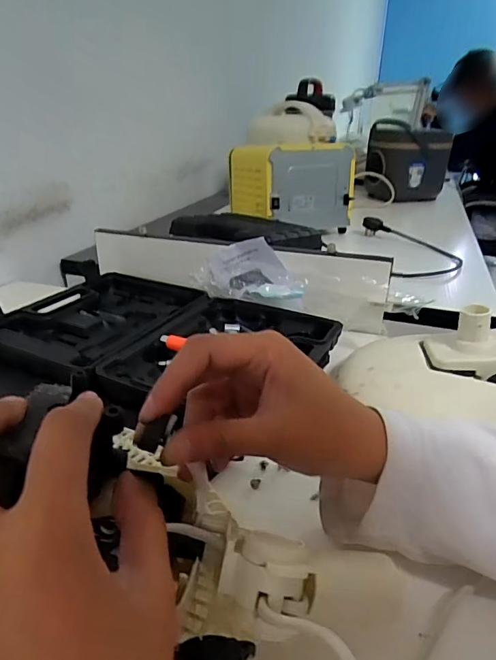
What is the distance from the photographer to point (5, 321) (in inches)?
19.25

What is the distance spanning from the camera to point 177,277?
57.7 cm

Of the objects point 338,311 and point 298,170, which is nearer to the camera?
point 338,311

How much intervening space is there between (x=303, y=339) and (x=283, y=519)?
0.19m

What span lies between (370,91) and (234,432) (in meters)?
1.51

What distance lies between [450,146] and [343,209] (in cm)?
52.9

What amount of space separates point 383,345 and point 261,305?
0.497 feet

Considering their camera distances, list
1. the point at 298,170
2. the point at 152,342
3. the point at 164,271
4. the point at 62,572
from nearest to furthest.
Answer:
the point at 62,572 → the point at 152,342 → the point at 164,271 → the point at 298,170

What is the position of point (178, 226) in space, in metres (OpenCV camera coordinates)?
(-0.109, -0.163, 0.705)

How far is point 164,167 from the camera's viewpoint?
1.06 meters

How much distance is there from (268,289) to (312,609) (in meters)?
0.39

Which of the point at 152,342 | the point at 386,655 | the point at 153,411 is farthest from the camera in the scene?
the point at 152,342

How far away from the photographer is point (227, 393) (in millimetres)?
246

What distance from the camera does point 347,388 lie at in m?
0.40

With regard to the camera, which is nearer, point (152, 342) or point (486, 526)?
point (486, 526)

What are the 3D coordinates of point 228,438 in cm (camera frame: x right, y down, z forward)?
(-0.9, 5.0, 20.4)

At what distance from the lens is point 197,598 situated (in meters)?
0.22

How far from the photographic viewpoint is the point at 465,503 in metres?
0.24

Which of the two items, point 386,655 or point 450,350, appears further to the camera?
point 450,350

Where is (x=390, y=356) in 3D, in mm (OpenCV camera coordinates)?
(130, 24, 410)

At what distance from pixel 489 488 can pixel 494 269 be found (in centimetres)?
268.8

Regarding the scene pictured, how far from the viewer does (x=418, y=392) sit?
36.0 centimetres

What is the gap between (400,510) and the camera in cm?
23.5
